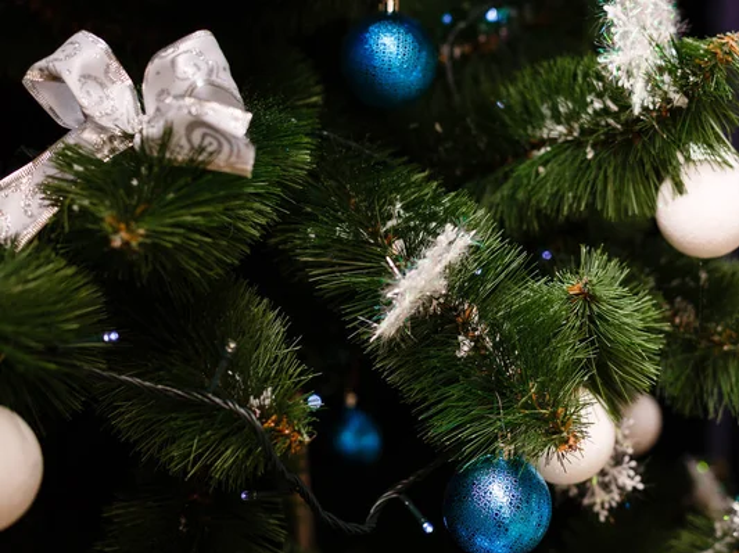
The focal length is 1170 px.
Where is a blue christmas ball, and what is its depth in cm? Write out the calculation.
Location: (388, 60)
Edge pixels: (361, 24), (416, 97)
Size in pixels = √((416 - 361)² + (97 - 24)²) = 91 px
Real size ≈ 6.1 cm
Distance from the camera = focal length × real size / size in pixels = 1170 × 6.1 / 91 = 78.4 cm
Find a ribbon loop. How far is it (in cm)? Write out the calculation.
Location: (85, 86)
Edge pixels: (39, 61), (139, 114)
Size in pixels = √((139 - 39)² + (114 - 61)²) = 113 px
Real size ≈ 6.4 cm
Distance from the camera = focal length × real size / size in pixels = 1170 × 6.4 / 113 = 66.3 cm
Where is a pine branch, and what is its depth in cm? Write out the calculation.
Location: (480, 316)
Edge pixels: (302, 189), (616, 399)
Size in pixels = √((616 - 302)² + (399 - 189)²) = 378 px
Real size ≈ 21.5 cm
Distance from the camera = focal length × real size / size in pixels = 1170 × 21.5 / 378 = 66.5 cm
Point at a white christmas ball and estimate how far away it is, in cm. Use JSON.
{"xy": [707, 209], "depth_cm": 71.1}
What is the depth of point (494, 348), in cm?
64.9
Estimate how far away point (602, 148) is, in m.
0.731
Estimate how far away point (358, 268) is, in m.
0.680
